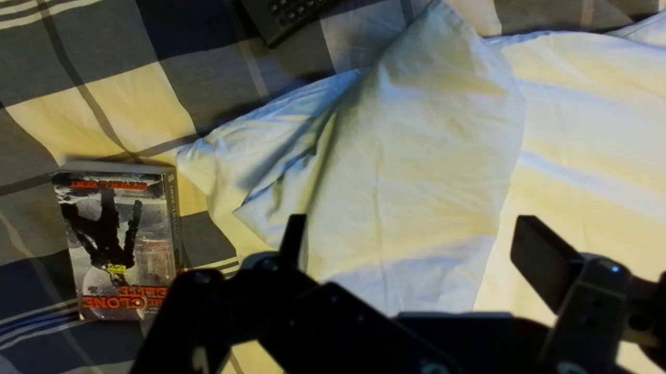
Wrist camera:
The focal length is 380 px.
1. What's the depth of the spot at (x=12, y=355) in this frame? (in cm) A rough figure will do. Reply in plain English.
The camera is separated from the spot at (x=12, y=355) by 42 centimeters.
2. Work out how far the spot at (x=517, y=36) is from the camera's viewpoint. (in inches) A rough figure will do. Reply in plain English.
Measured from the camera, the spot at (x=517, y=36) is 13 inches away.
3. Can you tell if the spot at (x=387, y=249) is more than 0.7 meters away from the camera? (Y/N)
N
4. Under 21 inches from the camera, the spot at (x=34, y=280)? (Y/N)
Y
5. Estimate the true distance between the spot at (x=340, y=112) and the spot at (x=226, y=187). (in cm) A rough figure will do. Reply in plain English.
The distance from the spot at (x=340, y=112) to the spot at (x=226, y=187) is 12 centimeters.
